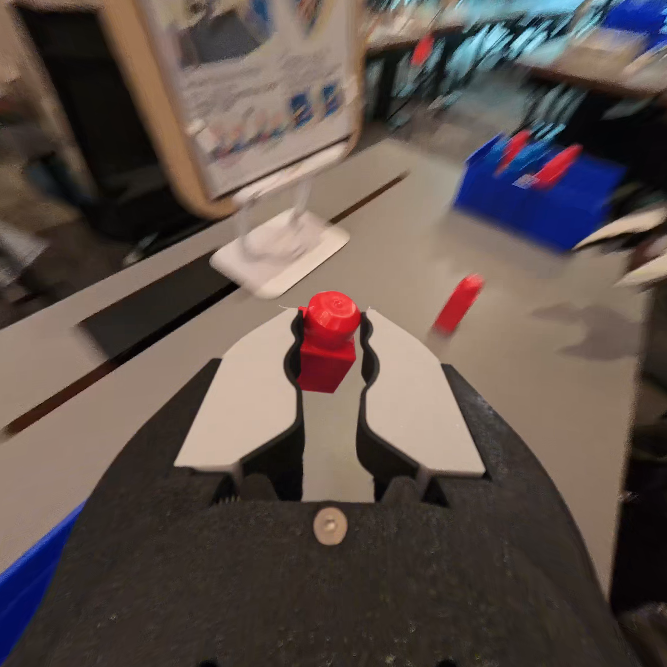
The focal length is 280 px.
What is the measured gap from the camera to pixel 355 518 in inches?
1.98

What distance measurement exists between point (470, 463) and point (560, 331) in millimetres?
535

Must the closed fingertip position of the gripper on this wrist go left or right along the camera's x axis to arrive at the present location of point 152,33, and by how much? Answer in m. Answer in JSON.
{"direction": "left", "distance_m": 0.152}

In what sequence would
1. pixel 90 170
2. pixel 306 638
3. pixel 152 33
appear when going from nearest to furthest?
1. pixel 306 638
2. pixel 152 33
3. pixel 90 170

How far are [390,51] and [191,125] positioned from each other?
2.86 metres

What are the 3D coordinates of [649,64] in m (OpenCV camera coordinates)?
(1.563, -1.331, 1.382)

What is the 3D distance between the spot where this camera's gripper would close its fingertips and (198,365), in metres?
0.31

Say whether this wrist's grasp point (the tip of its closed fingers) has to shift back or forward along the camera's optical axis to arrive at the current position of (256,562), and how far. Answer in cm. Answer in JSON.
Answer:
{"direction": "back", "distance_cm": 9.9}

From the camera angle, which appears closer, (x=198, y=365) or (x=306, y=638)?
(x=306, y=638)

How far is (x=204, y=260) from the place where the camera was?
51.4 centimetres

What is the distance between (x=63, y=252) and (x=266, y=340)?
6.965 ft

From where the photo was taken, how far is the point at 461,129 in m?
3.04

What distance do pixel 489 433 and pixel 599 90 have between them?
201.4cm

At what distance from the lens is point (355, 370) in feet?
1.31

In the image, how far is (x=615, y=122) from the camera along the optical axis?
1.40 metres

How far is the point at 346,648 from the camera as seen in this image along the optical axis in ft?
0.12

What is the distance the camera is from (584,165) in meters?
0.64

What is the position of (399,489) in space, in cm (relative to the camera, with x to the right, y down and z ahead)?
(1.4, 3.2, 5.8)

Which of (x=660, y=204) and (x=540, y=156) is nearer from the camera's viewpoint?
(x=660, y=204)

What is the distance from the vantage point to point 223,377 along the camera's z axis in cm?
8.6

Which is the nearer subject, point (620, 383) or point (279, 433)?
point (279, 433)

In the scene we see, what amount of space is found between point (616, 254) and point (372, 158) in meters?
0.64

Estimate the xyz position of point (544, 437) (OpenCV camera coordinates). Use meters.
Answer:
(0.270, 0.134, 0.359)

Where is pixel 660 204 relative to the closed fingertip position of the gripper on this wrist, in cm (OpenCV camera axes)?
(44.9, -16.6, 24.0)

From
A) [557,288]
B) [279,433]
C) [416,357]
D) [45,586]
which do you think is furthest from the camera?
[557,288]

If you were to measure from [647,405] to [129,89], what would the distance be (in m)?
1.47

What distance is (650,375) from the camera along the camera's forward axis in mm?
488
